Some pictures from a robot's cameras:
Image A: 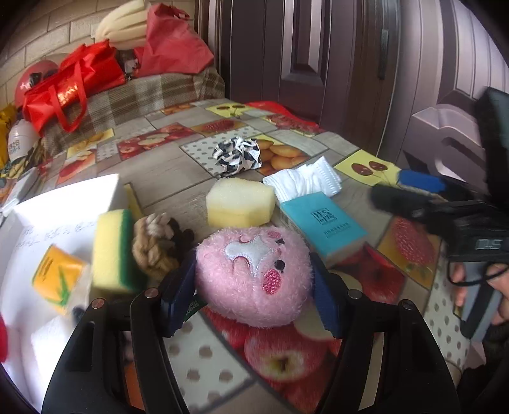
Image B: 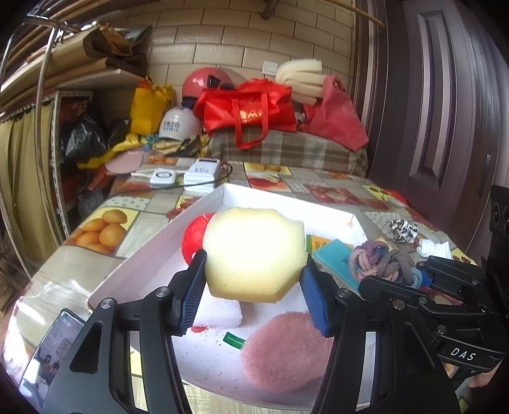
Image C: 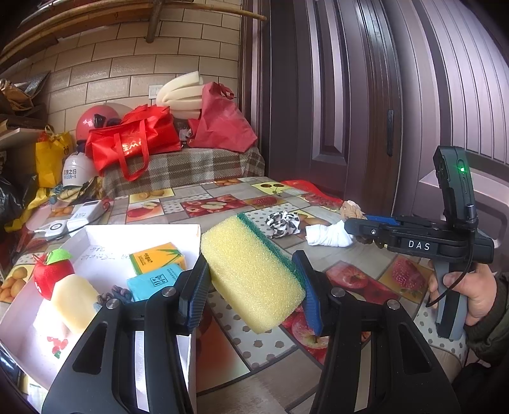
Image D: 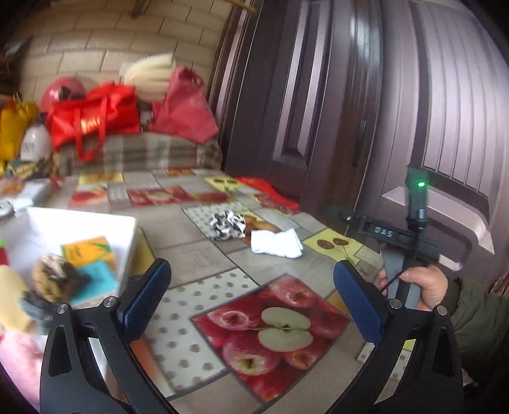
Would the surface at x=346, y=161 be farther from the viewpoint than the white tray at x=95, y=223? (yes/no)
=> Yes.
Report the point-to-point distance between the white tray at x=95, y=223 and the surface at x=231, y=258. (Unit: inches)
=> 8.8 in.
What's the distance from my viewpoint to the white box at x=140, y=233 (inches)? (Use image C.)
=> 11.9 in.
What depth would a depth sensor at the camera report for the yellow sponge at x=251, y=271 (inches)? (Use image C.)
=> 3.7 in.
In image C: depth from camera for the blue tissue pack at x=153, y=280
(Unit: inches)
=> 7.6 in.
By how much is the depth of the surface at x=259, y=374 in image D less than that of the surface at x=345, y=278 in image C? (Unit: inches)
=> 4.7 in.
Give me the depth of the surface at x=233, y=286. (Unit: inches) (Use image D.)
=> 9.4 in.
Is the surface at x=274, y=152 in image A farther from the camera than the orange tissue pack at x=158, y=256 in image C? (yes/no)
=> Yes.
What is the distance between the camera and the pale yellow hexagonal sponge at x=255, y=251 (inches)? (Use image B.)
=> 4.2 in.
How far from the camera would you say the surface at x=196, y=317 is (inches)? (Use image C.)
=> 2.9 in.
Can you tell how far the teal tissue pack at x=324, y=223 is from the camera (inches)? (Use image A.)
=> 6.1 in.
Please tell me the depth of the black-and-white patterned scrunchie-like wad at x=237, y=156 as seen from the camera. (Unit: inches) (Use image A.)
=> 9.8 in.
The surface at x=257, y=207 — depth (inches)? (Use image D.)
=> 19.8 in.
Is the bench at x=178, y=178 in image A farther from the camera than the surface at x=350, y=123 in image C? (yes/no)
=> No.
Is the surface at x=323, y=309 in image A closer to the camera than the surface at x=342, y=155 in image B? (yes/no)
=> Yes.
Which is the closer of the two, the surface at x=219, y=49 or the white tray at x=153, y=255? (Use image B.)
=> The white tray at x=153, y=255.
